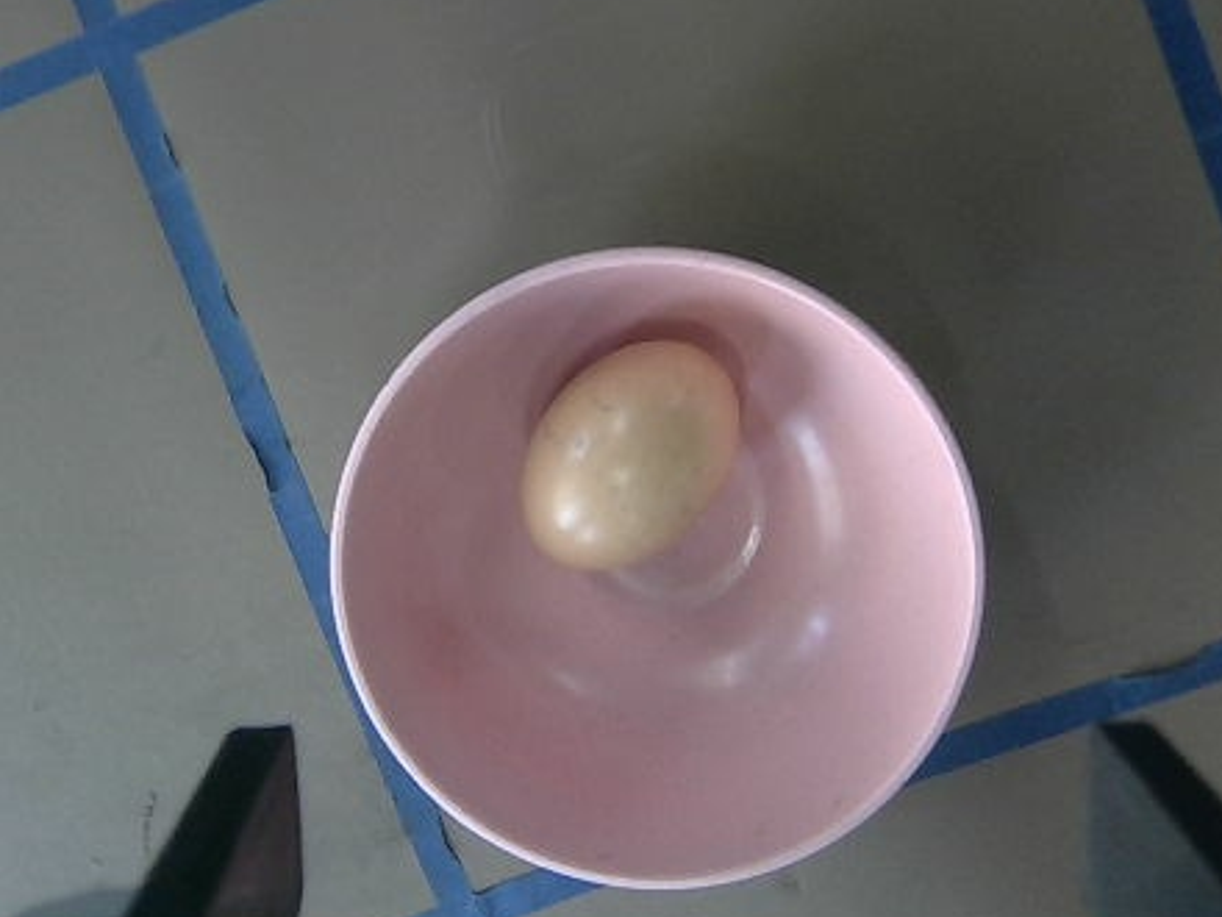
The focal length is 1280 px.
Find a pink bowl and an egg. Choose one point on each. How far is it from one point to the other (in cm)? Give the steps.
Pink bowl: at (770, 762), depth ~ 28.7 cm
Egg: at (631, 451), depth ~ 28.4 cm
Difference in the image plane ~ 7.6 cm
Depth difference = 28.7 - 28.4 = 0.3 cm
Distance = sqrt(difference in the image plane**2 + depth difference**2) = sqrt(7.6**2 + 0.3**2) = 7.6 cm
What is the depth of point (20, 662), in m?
0.336
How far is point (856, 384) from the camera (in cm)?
27.9
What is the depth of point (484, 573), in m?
0.305
